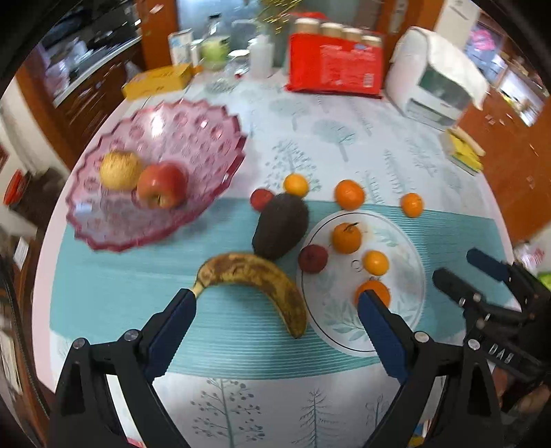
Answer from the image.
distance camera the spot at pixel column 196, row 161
29.9 centimeters
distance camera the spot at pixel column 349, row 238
24.5 centimeters
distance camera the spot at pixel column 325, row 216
29.1 centimeters
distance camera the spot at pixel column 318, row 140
36.0 centimeters
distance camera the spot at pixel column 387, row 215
30.4 centimeters
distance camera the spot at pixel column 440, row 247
29.1 centimeters
